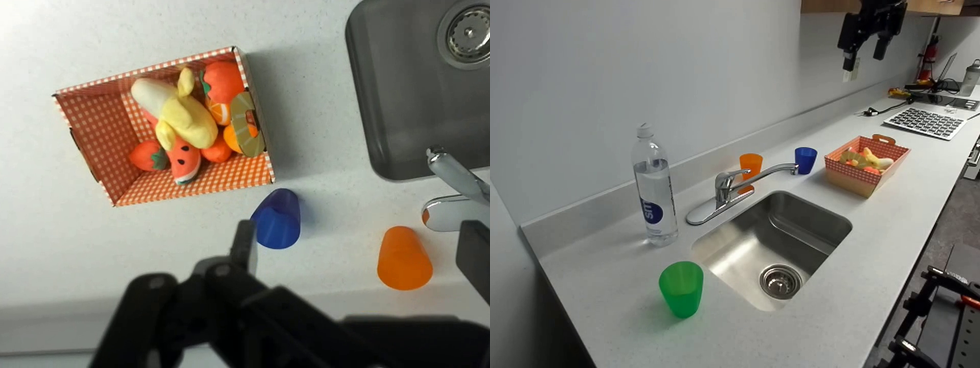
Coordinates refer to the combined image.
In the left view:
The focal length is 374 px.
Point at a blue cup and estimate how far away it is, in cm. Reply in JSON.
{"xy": [278, 220], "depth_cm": 62.5}
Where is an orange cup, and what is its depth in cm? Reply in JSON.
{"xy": [404, 259], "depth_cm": 53.8}
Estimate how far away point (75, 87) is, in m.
0.482
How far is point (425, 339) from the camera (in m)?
0.089
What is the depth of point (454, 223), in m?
0.579
